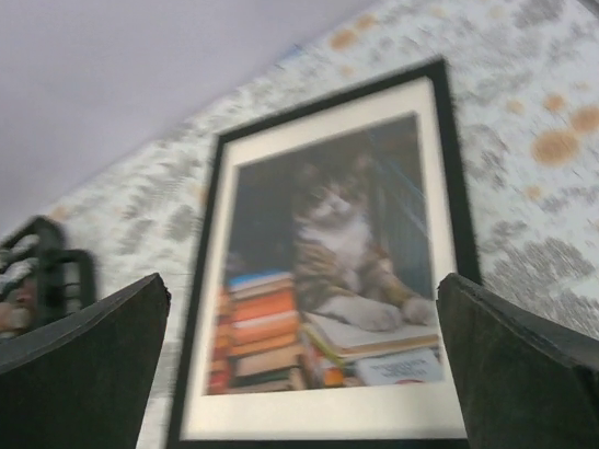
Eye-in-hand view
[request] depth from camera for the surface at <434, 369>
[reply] around 0.408 meters
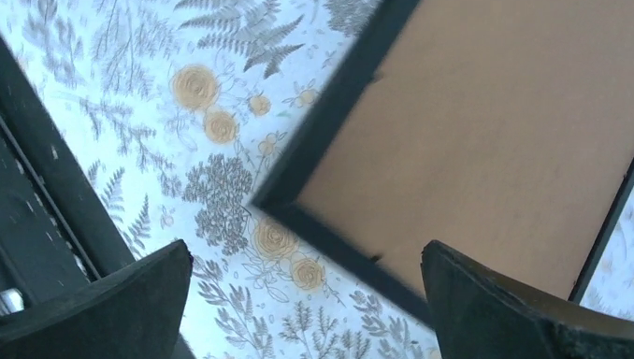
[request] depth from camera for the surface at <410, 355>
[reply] around 0.354 meters
